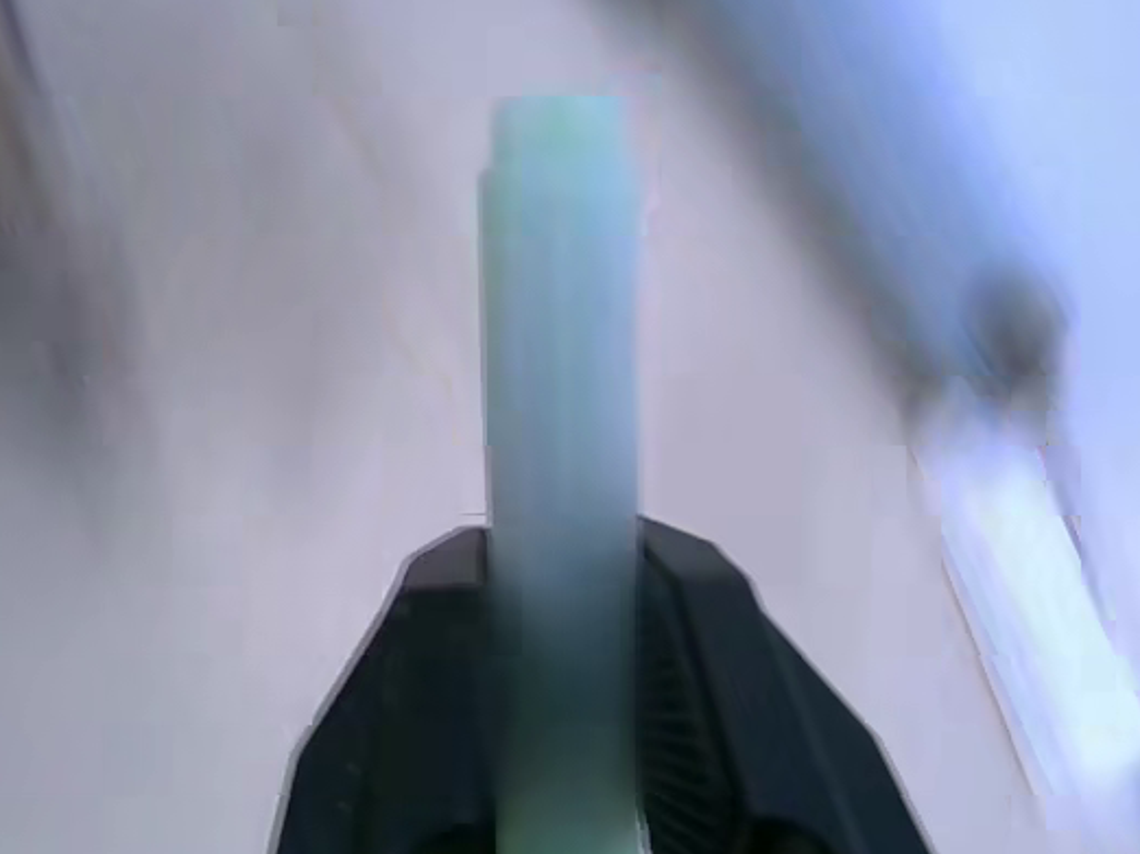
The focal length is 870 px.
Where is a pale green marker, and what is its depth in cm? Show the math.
Position in the image: (557, 195)
Endpoints: (489, 551), (636, 551)
Span in the image = 636 - 489 = 147 px
Physical span ≈ 1.4 cm
Depth = focal length * physical span / span in the image = 870 * 1.4 / 147 = 8.3 cm
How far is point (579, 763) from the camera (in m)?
0.082
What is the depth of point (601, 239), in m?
0.083
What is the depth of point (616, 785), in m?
0.082
